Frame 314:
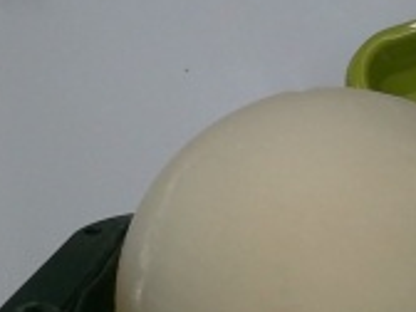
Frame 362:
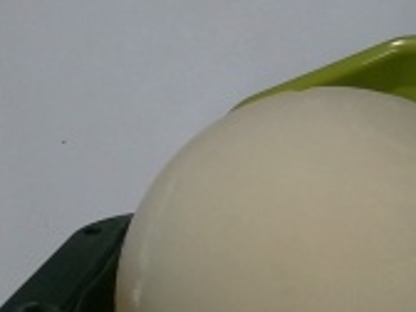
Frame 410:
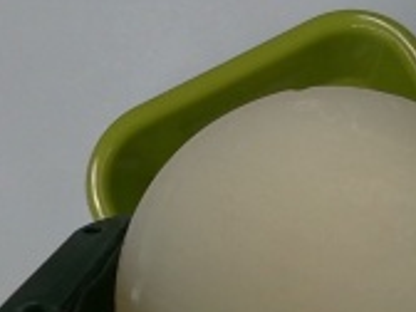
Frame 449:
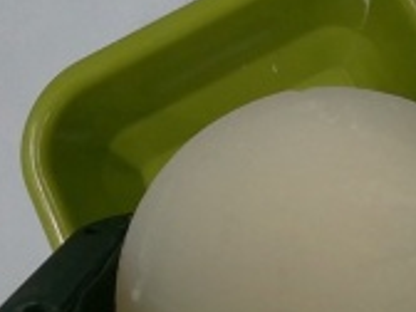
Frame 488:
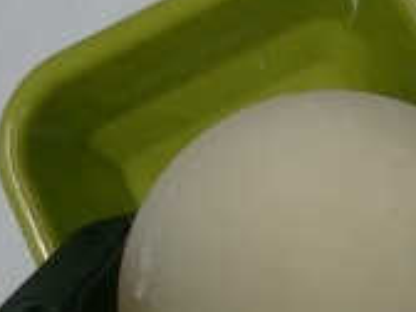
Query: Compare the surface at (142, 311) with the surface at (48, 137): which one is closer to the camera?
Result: the surface at (142, 311)
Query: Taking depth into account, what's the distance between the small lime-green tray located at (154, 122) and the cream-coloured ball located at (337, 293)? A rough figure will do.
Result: about 0.08 m
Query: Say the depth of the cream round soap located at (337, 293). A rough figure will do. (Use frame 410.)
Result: about 0.07 m
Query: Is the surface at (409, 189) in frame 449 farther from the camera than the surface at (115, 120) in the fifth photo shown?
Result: no
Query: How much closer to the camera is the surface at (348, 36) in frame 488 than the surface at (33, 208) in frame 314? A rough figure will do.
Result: 0.12 m
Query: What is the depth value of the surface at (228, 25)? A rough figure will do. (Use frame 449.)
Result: about 0.12 m
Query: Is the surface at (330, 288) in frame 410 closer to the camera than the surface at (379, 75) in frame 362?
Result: yes
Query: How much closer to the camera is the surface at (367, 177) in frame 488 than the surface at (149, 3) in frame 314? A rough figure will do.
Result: 0.21 m
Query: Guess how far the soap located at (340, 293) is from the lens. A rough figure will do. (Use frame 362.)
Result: about 0.07 m
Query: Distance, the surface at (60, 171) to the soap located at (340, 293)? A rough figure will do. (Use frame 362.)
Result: about 0.19 m
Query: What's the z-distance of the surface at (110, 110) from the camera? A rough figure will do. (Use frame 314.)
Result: about 0.26 m
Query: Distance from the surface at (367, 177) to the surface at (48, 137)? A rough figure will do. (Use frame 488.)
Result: about 0.07 m
